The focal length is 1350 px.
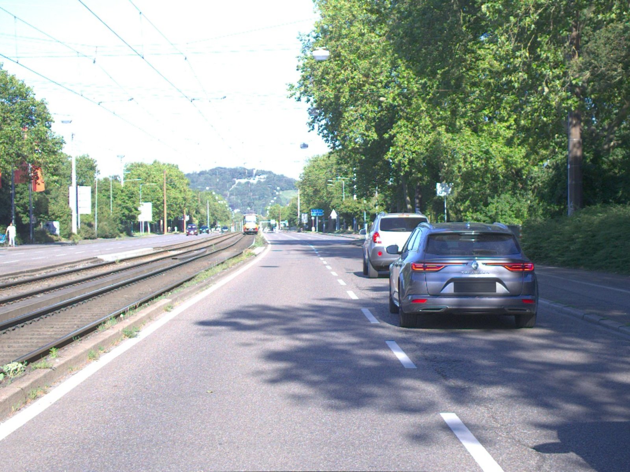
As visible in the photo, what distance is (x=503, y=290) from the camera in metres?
17.0

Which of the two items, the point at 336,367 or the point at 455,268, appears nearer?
the point at 336,367

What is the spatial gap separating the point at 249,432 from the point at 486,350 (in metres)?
6.40

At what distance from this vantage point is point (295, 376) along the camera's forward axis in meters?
12.9

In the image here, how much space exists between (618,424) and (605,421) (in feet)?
0.60

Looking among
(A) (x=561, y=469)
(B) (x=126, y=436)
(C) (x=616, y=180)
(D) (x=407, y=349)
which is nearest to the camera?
(A) (x=561, y=469)

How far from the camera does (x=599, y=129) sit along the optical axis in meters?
53.5

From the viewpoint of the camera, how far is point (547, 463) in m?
8.42

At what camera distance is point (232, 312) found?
21068 mm

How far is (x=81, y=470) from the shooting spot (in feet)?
26.7

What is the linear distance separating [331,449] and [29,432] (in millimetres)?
2269

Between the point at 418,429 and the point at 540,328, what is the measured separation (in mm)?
7925

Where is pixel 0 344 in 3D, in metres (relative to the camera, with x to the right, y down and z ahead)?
(-4.51, 1.55, 19.40)

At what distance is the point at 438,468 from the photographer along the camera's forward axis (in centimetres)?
822

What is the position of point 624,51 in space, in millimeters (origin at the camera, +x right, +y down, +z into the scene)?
(6781, -4016, 29563)

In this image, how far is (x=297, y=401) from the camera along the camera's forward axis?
11160mm

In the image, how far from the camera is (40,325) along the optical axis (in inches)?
899

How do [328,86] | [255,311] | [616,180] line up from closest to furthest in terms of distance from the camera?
[255,311], [616,180], [328,86]

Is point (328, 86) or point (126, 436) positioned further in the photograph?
point (328, 86)

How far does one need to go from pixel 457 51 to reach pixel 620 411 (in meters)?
39.6

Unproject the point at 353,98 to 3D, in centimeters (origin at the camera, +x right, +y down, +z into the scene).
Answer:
(218, -770, 7584)

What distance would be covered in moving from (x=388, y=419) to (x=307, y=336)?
7.01 m

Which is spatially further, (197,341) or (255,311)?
(255,311)
